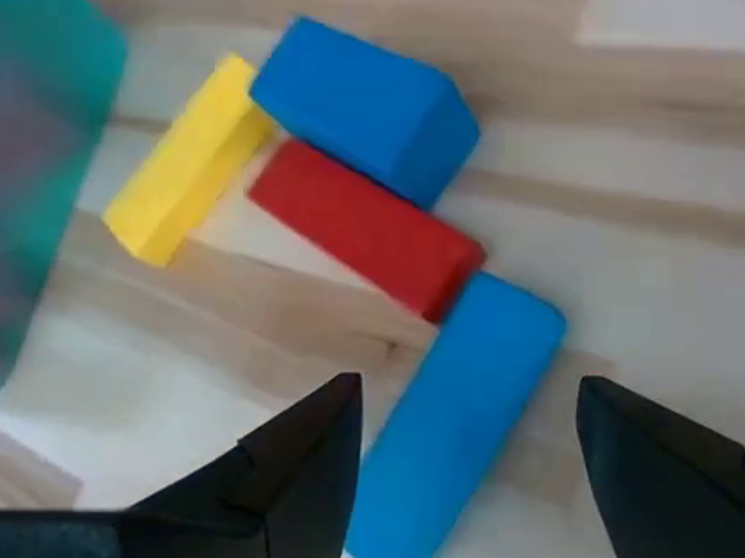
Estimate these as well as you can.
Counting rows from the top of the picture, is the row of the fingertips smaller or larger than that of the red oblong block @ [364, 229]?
larger
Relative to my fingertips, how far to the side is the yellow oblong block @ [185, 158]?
9.0 centimetres left
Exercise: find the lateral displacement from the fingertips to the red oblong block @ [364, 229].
2.5 centimetres left
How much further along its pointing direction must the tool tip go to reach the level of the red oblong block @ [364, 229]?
5.8 centimetres
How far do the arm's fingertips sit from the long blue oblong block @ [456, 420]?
2.5 centimetres
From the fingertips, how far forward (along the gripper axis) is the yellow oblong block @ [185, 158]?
10.2 centimetres
